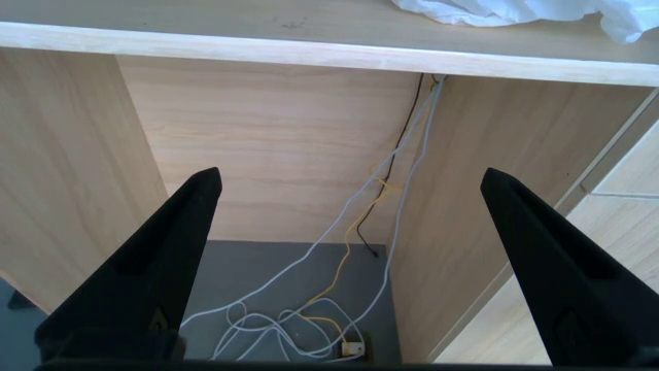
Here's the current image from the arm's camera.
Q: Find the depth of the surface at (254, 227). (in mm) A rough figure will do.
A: Roughly 1199 mm.
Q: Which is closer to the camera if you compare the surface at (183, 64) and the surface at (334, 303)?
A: The surface at (183, 64).
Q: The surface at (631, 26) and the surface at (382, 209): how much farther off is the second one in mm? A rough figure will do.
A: Roughly 869 mm.
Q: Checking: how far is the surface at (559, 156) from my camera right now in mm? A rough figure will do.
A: Roughly 435 mm.
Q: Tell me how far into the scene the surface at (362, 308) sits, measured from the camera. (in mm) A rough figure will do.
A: Roughly 1121 mm.
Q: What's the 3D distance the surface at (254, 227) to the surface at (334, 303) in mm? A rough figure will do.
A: Roughly 376 mm.
